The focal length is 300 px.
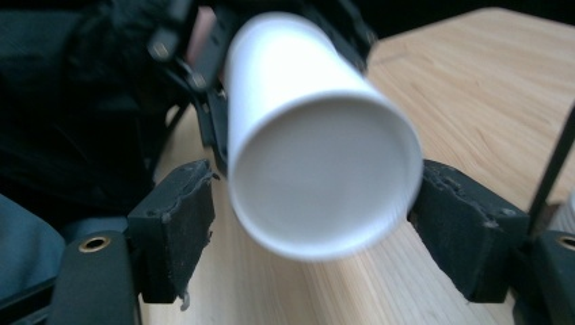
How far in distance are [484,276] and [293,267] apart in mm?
178

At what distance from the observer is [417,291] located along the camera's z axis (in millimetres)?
198

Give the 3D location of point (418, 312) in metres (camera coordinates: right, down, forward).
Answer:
(0.085, 0.097, 0.189)

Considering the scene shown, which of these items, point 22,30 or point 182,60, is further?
point 22,30

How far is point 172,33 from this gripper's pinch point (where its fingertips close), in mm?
100

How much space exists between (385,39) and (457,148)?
307mm

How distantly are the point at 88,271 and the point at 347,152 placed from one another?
0.067 m

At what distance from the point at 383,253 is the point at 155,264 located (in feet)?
0.630

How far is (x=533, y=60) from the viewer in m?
0.372

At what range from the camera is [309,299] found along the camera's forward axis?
0.686ft

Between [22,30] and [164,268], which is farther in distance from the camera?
[22,30]

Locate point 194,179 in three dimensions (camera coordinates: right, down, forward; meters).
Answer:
(-0.027, 0.005, 0.085)

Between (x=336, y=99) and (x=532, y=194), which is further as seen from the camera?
(x=532, y=194)

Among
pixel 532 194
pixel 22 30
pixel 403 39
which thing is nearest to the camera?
pixel 532 194

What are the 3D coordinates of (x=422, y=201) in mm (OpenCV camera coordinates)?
(40, 11, 86)

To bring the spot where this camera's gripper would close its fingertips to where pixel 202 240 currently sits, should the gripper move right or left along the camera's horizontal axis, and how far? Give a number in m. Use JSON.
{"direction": "left", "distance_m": 0.033}

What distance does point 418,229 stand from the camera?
0.292ft

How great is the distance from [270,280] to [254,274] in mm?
15

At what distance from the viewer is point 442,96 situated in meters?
0.356

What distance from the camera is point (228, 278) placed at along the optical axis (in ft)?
0.774

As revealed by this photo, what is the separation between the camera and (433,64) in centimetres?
41.9

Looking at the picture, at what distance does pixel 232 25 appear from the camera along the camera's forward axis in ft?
0.495

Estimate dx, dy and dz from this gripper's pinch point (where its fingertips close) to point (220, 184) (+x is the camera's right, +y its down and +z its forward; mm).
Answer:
(-82, 18, 211)

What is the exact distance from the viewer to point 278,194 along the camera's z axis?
88 millimetres

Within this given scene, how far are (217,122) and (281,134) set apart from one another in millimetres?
63

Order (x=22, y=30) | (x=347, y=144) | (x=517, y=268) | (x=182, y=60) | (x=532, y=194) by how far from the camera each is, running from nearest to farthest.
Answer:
1. (x=517, y=268)
2. (x=347, y=144)
3. (x=182, y=60)
4. (x=532, y=194)
5. (x=22, y=30)

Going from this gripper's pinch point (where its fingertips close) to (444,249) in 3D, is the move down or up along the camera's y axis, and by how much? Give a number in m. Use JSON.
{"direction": "down", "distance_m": 0.017}
